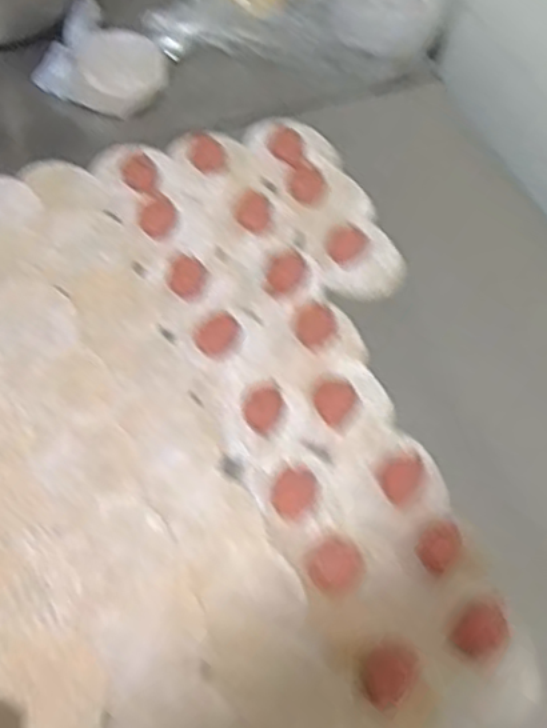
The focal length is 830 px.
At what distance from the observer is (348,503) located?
0.621 m

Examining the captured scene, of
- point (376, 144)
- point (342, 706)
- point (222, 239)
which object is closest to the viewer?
point (342, 706)

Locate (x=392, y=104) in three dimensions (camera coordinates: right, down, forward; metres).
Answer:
(0.121, -0.267, 0.851)

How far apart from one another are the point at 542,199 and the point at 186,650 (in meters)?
0.574

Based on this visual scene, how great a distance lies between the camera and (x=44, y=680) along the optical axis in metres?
0.533

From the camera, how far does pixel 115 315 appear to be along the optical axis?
666 millimetres

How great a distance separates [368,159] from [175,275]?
27.6cm

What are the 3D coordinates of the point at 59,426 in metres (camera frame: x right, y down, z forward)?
(-0.160, 0.046, 0.616)

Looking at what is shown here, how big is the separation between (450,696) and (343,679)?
6.8 cm

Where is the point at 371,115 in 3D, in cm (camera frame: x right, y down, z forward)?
(9.9, -25.4, 84.5)

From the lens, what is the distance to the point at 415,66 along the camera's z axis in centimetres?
85.2

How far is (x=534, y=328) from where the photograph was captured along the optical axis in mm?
870

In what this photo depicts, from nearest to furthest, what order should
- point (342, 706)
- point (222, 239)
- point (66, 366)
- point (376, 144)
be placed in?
point (342, 706) < point (66, 366) < point (222, 239) < point (376, 144)

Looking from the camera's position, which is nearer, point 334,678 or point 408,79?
point 334,678

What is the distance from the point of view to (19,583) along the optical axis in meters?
0.556

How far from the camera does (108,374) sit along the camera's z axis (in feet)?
2.109

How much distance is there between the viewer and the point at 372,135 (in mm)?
850

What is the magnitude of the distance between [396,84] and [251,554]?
51.0 centimetres

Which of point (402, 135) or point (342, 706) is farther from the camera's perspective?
point (402, 135)

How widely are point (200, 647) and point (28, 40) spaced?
605 millimetres

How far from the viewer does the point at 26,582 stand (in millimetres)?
558

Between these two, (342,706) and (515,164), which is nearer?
(342,706)

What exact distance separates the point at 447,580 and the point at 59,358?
0.327 meters
